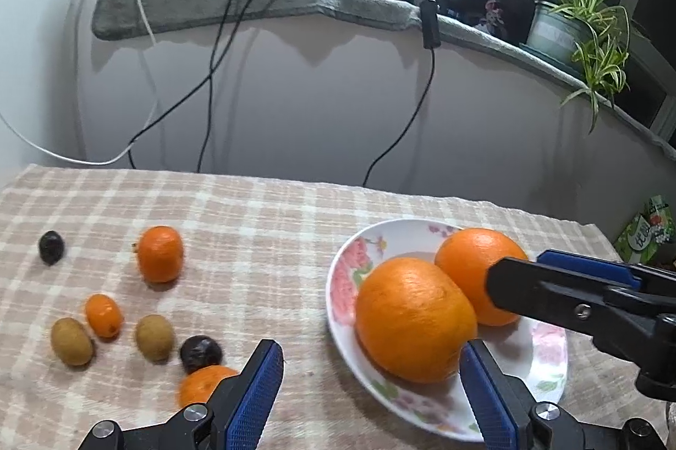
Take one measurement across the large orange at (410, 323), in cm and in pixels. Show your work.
Physical size ≈ 5.9 cm
Edges: (384, 369), (441, 271)
Size in the image = √((441 − 384)² + (369 − 271)²) = 113 px
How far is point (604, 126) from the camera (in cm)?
49.4
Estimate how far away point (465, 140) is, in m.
0.496
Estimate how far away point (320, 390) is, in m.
0.183
